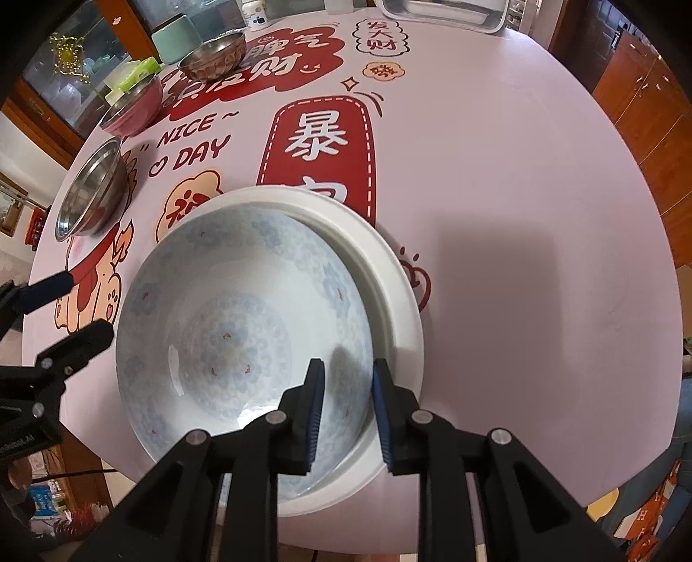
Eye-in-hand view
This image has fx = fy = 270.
Give the pixel coordinates of the larger white plate. Answer "unknown" if you can't see it. (389, 276)
Quick check: how far is the spot at pixel (386, 515) from the spot at pixel (434, 250) in m? roughly 0.18 m
What's the range from the camera to the pale blue patterned plate at (242, 328) in m? Answer "unknown" if you can't see it. Approximately 0.15 m.
Estimate how far the round table at (519, 215) lies from the spot at pixel (324, 212) in the physical scene. Report lengths in m. Answer "unknown" if you can't see it. The distance is about 0.15 m.
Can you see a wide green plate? nope
How much is the distance from the spot at pixel (515, 388) to the spot at pixel (492, 158) in m? That's roughly 0.19 m.
